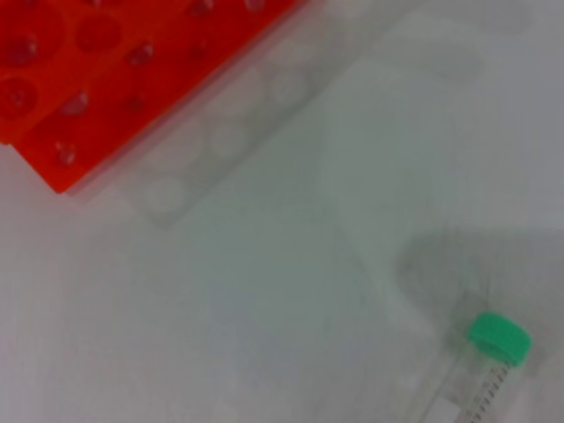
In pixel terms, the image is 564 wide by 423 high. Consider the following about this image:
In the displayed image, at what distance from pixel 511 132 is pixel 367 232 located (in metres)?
0.085

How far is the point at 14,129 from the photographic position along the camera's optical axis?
0.177m

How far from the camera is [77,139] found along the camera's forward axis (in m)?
0.228

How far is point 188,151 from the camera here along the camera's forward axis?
0.786 ft

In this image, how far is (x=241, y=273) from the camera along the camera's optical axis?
223mm

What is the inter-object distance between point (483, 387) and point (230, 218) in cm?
12.3

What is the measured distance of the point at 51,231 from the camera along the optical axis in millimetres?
225

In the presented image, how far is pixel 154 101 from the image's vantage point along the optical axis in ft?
0.777

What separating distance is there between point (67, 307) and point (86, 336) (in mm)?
14

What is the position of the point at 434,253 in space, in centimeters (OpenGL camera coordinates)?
(6.3, -1.7, -23.1)

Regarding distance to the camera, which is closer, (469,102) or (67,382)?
(67,382)

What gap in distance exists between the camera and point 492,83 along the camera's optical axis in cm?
25.9

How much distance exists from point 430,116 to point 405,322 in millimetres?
98

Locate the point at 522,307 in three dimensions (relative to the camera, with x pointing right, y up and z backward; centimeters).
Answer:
(9.8, -4.0, -22.5)

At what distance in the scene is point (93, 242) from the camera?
224mm

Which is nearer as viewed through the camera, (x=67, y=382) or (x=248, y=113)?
(x=67, y=382)

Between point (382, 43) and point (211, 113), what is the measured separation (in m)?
0.092

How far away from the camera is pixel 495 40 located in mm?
267

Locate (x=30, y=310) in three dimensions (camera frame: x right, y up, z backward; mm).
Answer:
(-102, -39, -214)

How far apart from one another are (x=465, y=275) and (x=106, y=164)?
162 millimetres
